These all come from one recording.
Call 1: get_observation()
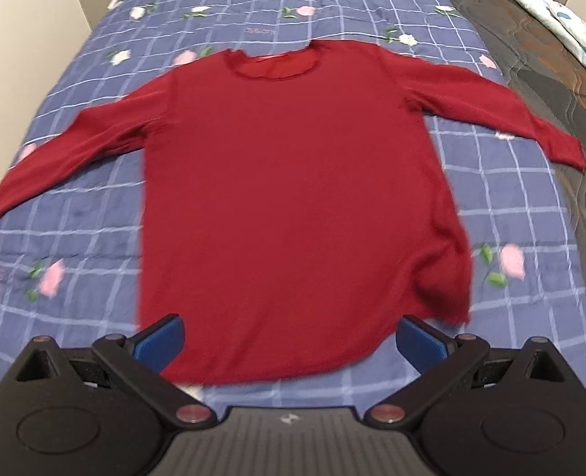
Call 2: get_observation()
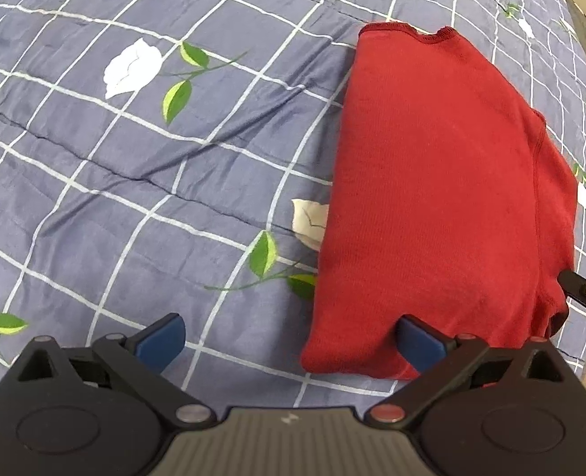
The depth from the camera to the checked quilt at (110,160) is 7 inches.
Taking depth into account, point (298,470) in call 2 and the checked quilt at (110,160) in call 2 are 8 inches apart.
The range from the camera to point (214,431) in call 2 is 2 inches.
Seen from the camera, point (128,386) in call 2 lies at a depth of 3 inches.
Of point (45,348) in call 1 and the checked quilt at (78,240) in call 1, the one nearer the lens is point (45,348) in call 1.
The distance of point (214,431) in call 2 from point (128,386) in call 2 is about 1 inch.
